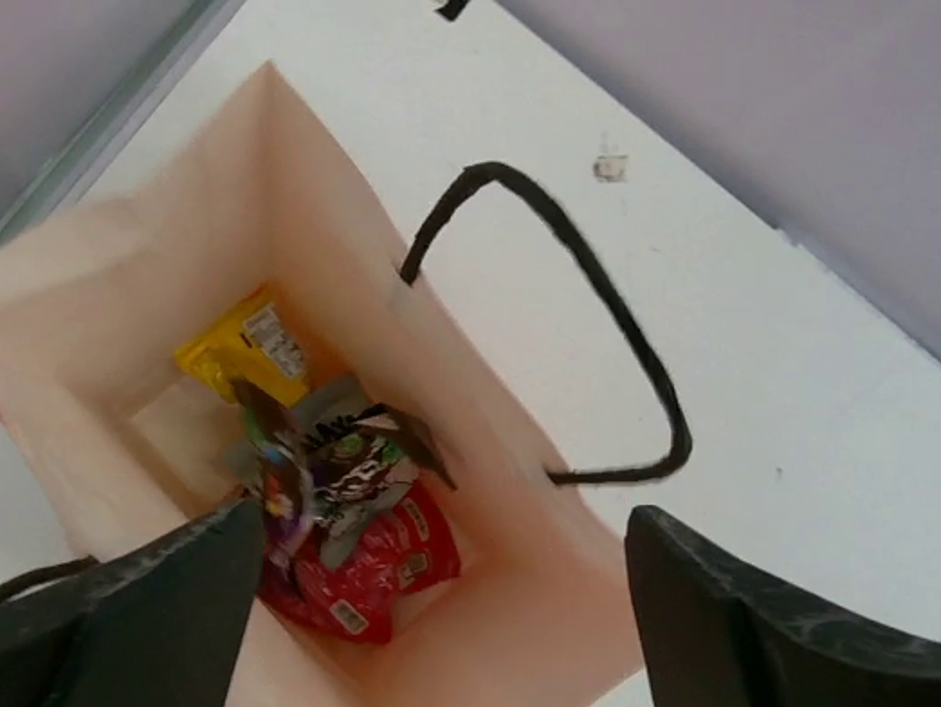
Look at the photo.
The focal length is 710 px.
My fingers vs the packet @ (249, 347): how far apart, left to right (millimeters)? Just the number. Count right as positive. -115
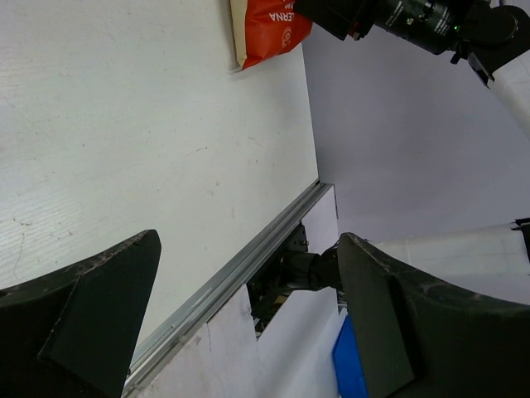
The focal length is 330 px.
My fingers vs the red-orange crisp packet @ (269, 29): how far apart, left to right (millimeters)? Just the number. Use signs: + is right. +16
